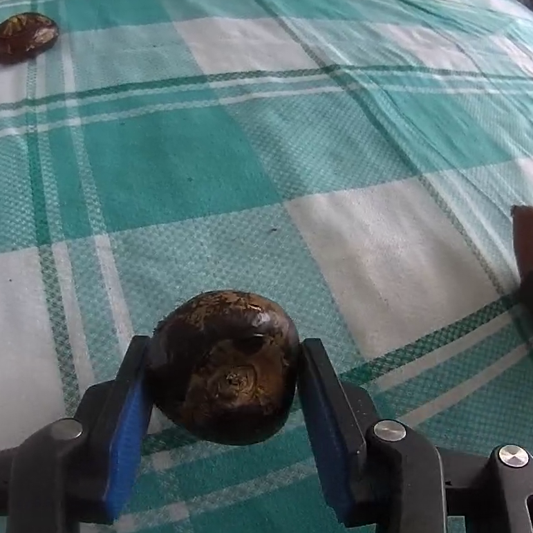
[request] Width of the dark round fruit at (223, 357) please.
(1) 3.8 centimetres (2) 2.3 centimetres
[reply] (1)
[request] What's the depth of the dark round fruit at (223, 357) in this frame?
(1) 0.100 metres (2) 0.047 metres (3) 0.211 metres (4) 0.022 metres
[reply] (1)
